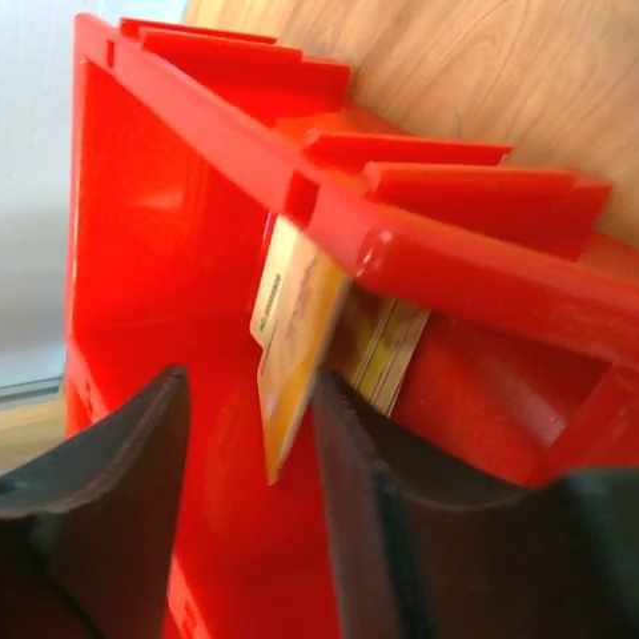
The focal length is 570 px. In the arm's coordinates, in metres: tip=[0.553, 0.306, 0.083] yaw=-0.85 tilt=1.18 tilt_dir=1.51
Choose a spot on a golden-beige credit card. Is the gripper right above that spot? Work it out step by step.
Golden-beige credit card: at (294, 333)
Where the gripper would land: (359, 364)
Error right in the image ≈ -0.017 m
Error up in the image ≈ 0.007 m
Image right, in the arm's axes = (cos(yaw), sin(yaw)) = (cos(-0.85), sin(-0.85)) = (0.660, -0.751)
Image up, in the arm's axes = (-sin(yaw), cos(yaw)) = (0.751, 0.660)
Move = error right * image right + error up * image up = -0.017 * (0.660, -0.751) + 0.007 * (0.751, 0.660) = (-0.006, 0.017) m
Goal = tip + move = (0.553, 0.306) + (-0.006, 0.017) = (0.547, 0.323) m
Distance to move = sqrt((-0.006)^2 + 0.017^2) = 0.018 m
Lined up (within 0.02 m)? 0.018 < 0.02, so yes
